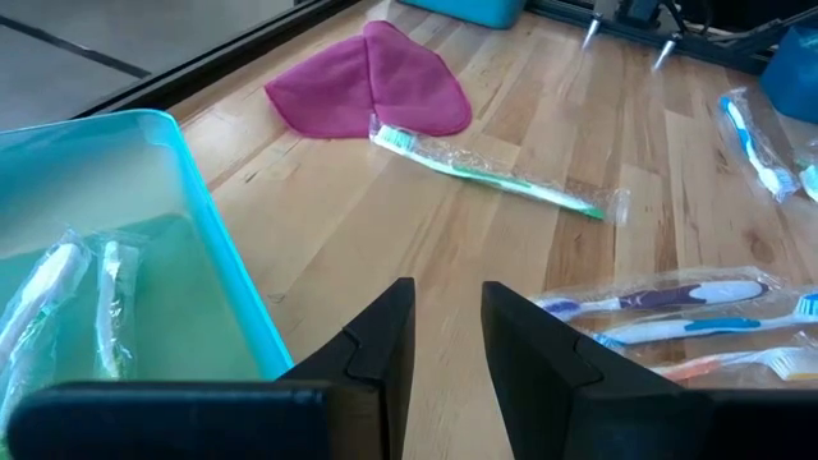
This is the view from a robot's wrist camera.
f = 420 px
remaining gripper advance to the blue-and-white toothbrush near (640, 332)? Roughly is fine.
~11 cm.

The blue-and-white toothbrush near (640, 332) sits on which side of the fingers, left or right?
Right.

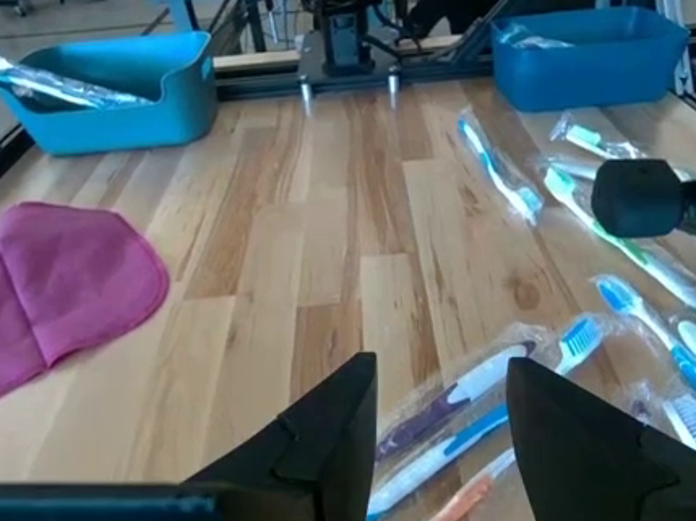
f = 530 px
remaining gripper advance to the blue-and-white toothbrush near (625, 301)? Roughly is fine.
~21 cm.

The magenta cloth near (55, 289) sits on which side of the fingers, left or right?
Left.

